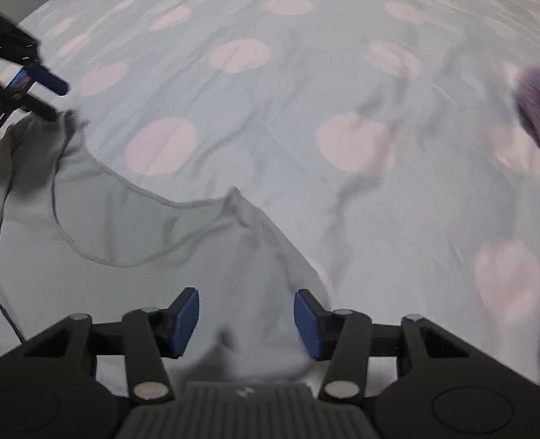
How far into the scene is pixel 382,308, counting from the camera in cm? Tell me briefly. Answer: Along the camera's viewing axis, pixel 382,308 is 20.8 centimetres out.
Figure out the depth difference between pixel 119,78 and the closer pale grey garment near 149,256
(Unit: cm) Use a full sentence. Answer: Measured from the camera, pixel 119,78 sits behind the pale grey garment near 149,256 by 11.7 centimetres.
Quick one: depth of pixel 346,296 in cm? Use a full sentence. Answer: Relative to the camera, pixel 346,296 sits at a depth of 21.5 centimetres.
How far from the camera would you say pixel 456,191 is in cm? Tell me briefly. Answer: The range from the camera to pixel 456,191 is 24.5 centimetres.
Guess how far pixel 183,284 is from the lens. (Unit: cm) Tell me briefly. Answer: Along the camera's viewing axis, pixel 183,284 is 22.6 centimetres out.
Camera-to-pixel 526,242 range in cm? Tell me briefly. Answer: Pixel 526,242 appears at a camera distance of 21.6 centimetres.
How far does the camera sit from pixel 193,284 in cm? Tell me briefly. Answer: The range from the camera to pixel 193,284 is 22.5 centimetres.
